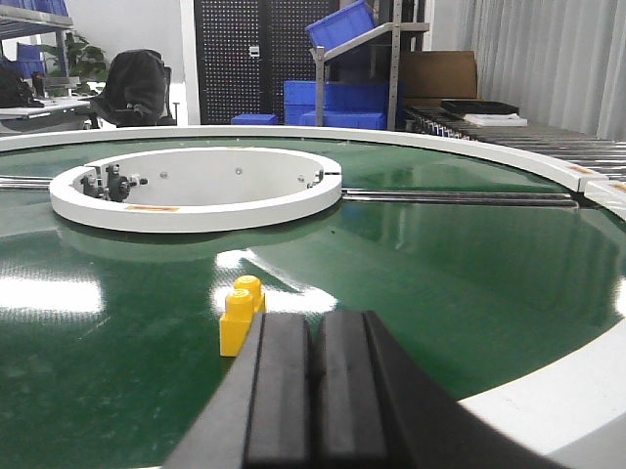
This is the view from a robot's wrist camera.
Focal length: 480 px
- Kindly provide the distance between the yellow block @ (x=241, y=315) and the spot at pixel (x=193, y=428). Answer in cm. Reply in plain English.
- As the crow flies, the yellow block @ (x=241, y=315) to the spot at pixel (x=193, y=428) is 35.8 cm.
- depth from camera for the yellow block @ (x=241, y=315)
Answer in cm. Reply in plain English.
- Seen from the camera, the yellow block @ (x=241, y=315) lies at a depth of 43.2 cm.
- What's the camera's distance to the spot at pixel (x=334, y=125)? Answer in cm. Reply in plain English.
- Seen from the camera, the spot at pixel (x=334, y=125) lies at a depth of 265.9 cm.
